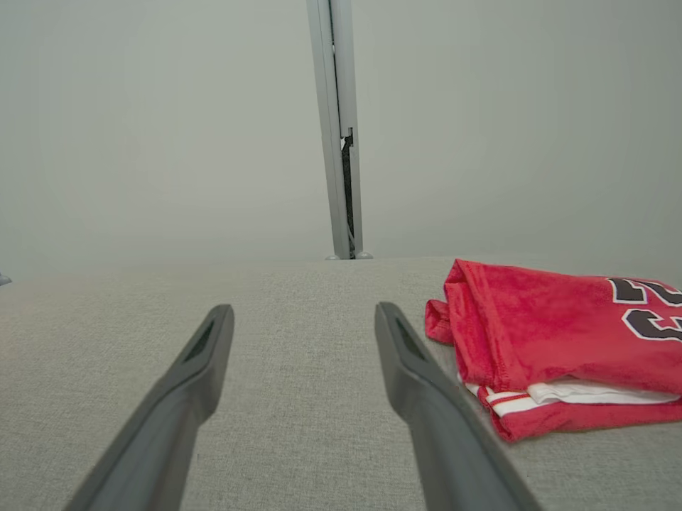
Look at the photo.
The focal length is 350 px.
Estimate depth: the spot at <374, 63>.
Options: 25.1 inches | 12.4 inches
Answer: 25.1 inches
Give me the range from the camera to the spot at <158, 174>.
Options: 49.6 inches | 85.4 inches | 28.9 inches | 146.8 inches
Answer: 28.9 inches
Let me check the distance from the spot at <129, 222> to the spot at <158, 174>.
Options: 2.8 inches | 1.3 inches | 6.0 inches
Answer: 6.0 inches
